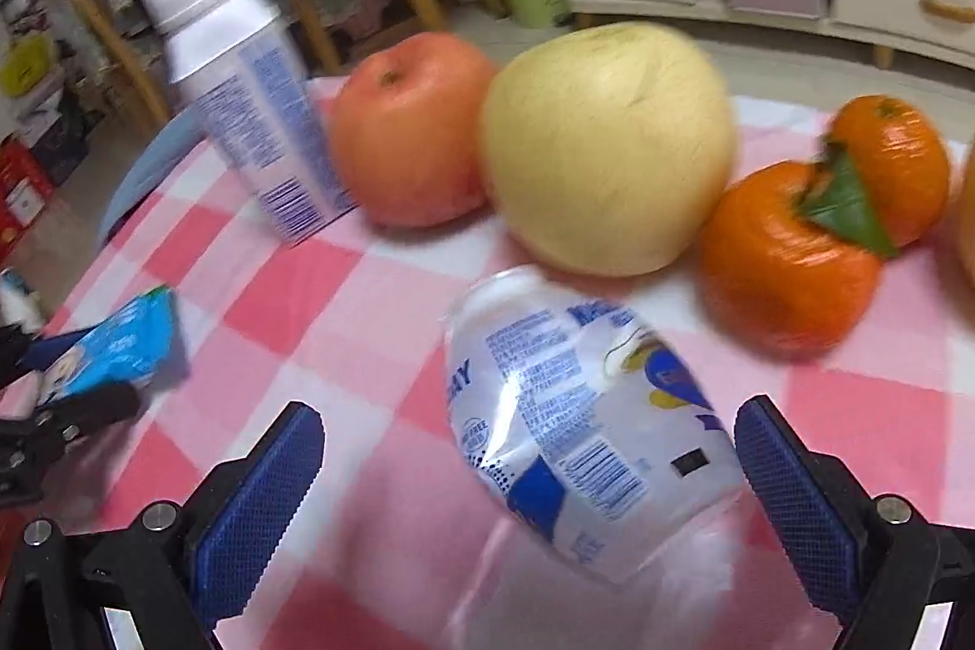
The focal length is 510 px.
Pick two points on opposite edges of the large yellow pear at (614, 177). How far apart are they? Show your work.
Physical span ≈ 7.3 cm
Edges: (585, 29), (635, 277)
Span in pixels = √((635 − 585)² + (277 − 29)²) = 253 px
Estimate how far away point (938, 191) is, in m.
0.123
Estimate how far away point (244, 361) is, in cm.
18.1
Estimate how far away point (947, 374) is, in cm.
11.6
